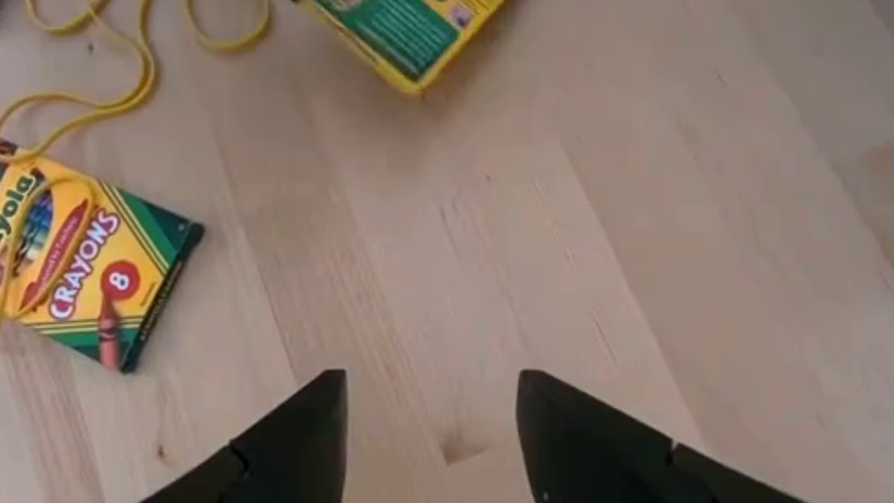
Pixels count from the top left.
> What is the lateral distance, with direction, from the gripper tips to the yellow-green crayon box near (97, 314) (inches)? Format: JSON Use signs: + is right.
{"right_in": -5.3}
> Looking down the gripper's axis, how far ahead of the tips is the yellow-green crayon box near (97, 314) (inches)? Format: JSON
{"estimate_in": 5.4}
